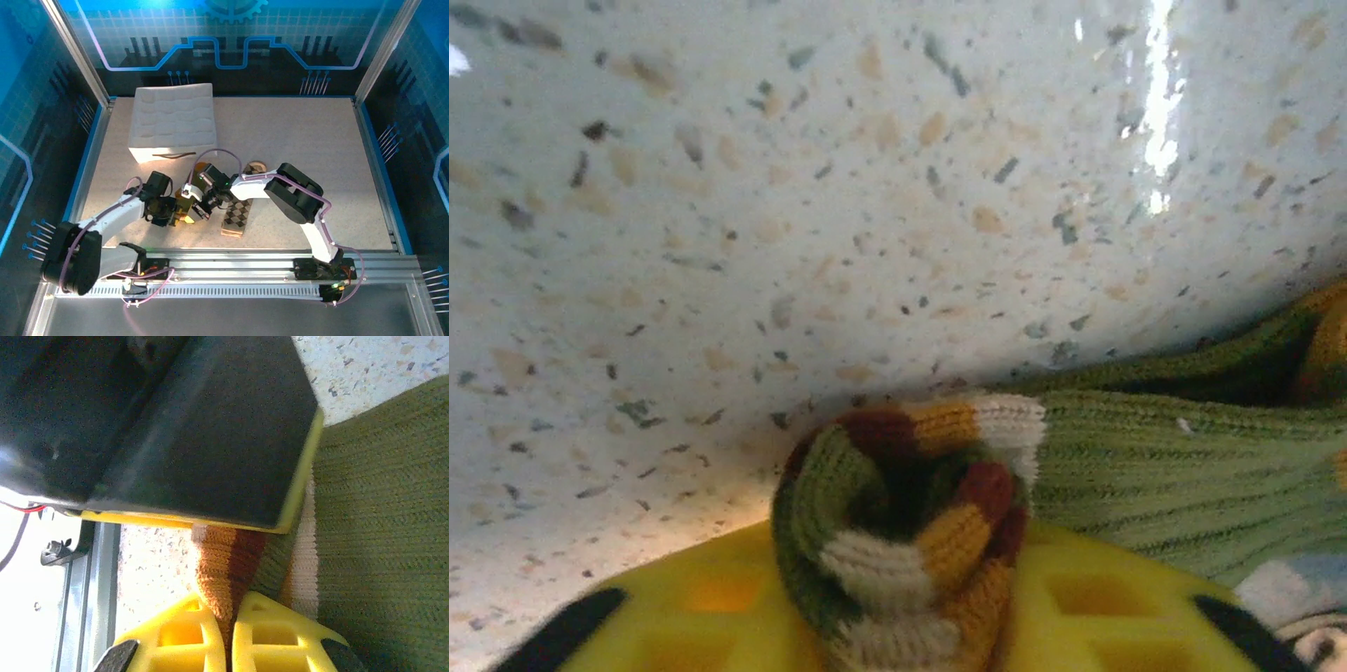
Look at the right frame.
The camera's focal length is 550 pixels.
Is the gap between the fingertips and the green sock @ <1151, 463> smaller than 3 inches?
yes
